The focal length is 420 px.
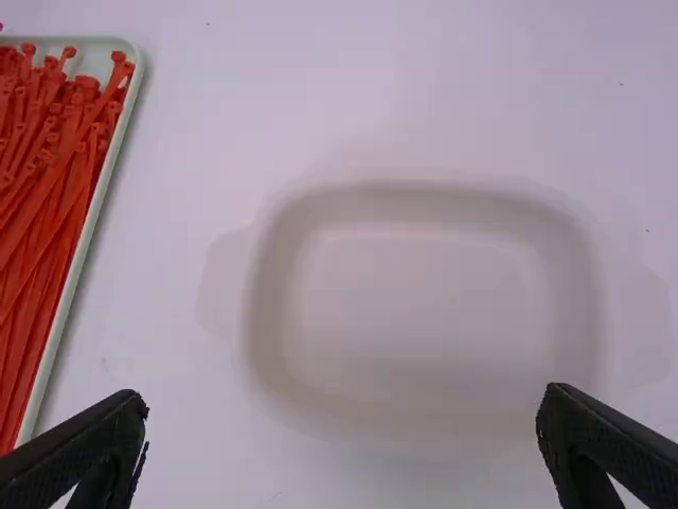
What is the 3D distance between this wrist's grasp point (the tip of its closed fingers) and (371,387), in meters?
0.152

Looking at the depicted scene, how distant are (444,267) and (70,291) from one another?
0.813ft

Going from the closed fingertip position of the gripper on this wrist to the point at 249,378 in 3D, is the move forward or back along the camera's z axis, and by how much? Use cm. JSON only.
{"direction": "forward", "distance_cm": 12.2}

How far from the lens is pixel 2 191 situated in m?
0.297

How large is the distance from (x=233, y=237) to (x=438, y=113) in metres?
0.166

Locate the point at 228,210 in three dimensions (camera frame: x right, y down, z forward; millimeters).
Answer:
(-78, -34, 290)

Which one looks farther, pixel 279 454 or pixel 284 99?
pixel 284 99

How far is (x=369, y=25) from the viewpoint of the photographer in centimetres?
32.1

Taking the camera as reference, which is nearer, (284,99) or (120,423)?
(120,423)

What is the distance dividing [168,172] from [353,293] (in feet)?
0.544

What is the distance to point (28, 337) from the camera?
0.893ft

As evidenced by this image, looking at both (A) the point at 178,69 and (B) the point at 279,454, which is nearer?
(B) the point at 279,454

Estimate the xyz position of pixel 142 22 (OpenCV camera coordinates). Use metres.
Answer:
(-0.170, -0.203, 0.352)

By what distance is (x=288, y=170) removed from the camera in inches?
11.54

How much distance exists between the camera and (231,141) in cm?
30.6

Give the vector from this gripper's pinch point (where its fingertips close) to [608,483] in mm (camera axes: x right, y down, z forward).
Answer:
(52, 9, -14)

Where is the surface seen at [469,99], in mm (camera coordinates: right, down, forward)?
(91, -113, 291)

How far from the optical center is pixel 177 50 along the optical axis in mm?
338

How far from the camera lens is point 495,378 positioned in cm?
23.3

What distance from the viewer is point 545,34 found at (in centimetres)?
29.9

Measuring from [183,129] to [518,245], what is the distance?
25.2cm

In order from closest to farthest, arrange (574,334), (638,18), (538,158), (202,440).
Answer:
(574,334) → (202,440) → (538,158) → (638,18)

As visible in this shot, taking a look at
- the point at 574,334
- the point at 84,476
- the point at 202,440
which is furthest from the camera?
the point at 202,440

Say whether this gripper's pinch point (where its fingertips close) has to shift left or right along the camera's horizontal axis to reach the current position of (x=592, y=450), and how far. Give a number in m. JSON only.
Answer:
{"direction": "right", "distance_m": 0.046}

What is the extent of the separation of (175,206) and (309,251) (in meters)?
0.108

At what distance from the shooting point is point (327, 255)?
268 mm

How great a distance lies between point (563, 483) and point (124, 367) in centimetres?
26.1
